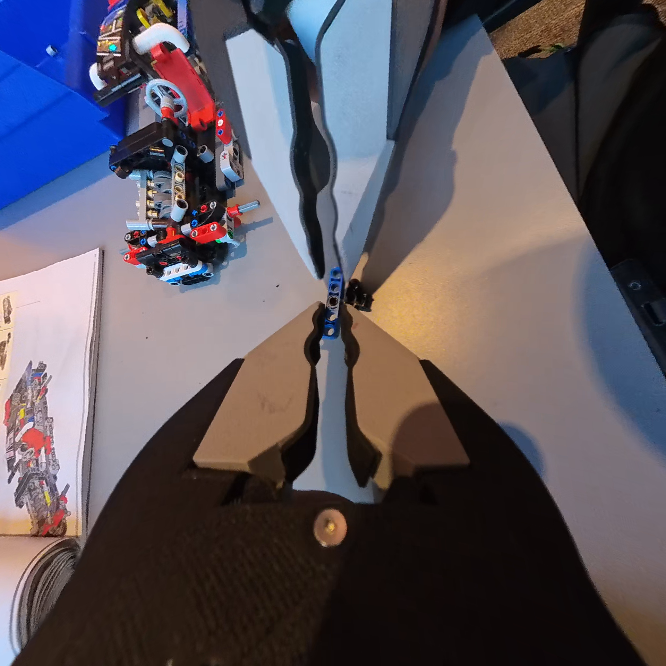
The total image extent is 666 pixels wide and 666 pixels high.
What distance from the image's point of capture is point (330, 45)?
97mm

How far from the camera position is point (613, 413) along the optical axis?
0.407 ft

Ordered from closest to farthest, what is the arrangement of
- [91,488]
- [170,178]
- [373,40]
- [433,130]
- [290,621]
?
[290,621]
[373,40]
[433,130]
[170,178]
[91,488]

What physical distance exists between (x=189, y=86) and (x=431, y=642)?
29.4 cm

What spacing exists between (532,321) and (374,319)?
8.0 centimetres

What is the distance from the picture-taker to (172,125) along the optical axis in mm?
178

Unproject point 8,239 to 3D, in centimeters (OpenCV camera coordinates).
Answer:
(-37.2, -10.7, 32.1)

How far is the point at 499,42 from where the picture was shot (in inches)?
33.12

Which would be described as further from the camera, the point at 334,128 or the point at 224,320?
the point at 224,320

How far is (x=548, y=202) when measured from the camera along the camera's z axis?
145 millimetres

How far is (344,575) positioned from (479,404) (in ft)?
0.40

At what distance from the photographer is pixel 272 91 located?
110mm

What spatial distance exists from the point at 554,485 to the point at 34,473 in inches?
14.74

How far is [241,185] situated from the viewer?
216 mm

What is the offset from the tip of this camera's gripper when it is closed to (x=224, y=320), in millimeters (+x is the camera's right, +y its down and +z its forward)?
(-78, 6, 51)

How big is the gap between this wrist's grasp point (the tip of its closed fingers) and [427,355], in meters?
0.06

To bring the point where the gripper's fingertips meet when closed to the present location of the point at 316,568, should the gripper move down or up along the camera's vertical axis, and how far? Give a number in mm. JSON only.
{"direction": "down", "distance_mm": 53}

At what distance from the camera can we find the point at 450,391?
83mm

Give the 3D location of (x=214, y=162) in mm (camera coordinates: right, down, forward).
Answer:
(-91, -131, 214)

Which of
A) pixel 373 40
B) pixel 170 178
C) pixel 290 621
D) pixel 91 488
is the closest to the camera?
pixel 290 621

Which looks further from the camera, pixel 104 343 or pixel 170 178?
pixel 104 343

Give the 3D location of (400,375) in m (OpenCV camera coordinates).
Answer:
(0.021, 0.014, 0.089)

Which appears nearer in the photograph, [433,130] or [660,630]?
[660,630]

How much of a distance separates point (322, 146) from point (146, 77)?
12.0 centimetres

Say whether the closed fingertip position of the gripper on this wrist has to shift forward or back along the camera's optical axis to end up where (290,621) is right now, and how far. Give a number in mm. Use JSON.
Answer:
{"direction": "back", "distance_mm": 112}

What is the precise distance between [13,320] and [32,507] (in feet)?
0.60

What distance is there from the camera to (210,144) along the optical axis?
21.4 cm
